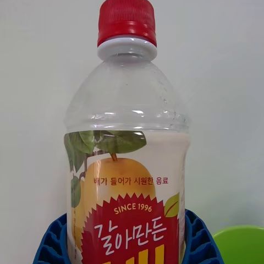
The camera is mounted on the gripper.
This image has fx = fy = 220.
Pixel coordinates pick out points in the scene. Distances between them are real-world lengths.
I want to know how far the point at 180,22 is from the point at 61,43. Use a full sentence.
The distance from the point at 180,22 to the point at 61,43 is 160 millimeters.

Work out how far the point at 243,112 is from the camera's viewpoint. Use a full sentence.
Seen from the camera, the point at 243,112 lies at a depth of 350 millimeters.

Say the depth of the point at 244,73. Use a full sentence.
The picture puts the point at 244,73 at a depth of 341 millimeters.

